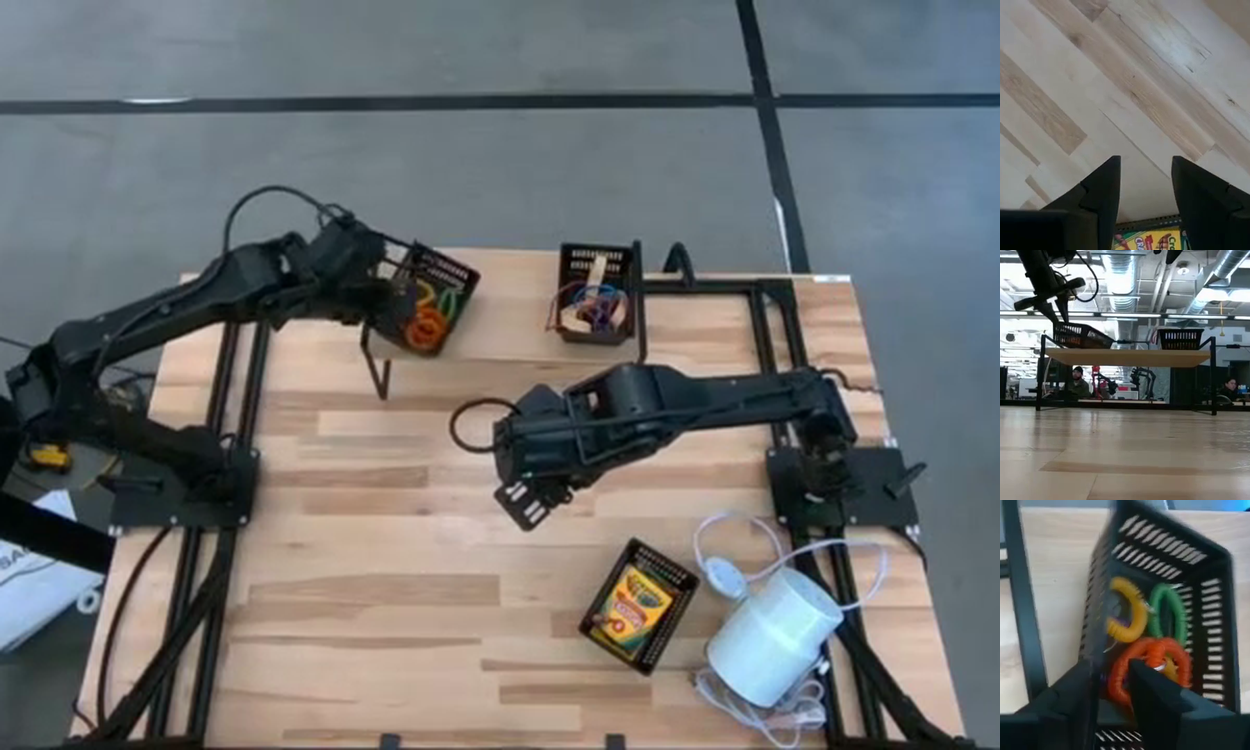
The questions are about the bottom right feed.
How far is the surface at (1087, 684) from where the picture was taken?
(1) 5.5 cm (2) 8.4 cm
2
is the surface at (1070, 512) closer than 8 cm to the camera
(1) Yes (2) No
2
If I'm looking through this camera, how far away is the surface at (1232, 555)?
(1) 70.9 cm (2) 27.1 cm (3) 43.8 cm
2
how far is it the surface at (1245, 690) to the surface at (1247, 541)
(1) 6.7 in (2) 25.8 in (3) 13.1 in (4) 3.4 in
1
